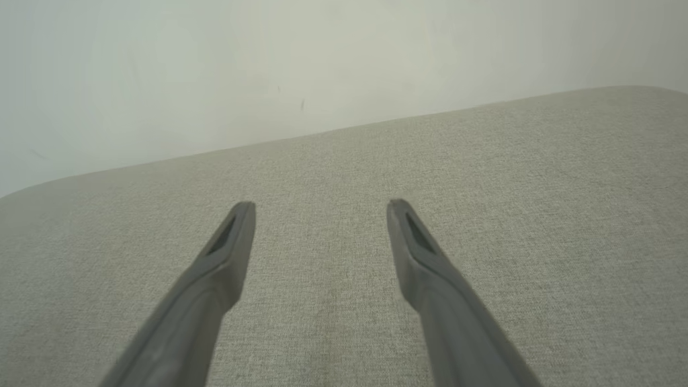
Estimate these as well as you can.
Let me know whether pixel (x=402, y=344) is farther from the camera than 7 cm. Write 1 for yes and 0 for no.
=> 1
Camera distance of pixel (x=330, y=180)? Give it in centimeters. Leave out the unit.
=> 32.0
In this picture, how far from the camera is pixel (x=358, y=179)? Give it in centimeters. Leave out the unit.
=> 31.2
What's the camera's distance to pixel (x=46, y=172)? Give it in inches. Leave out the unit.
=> 27.0
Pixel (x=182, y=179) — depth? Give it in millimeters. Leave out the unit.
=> 390
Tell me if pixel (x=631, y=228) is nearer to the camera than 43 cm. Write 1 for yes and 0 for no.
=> 1
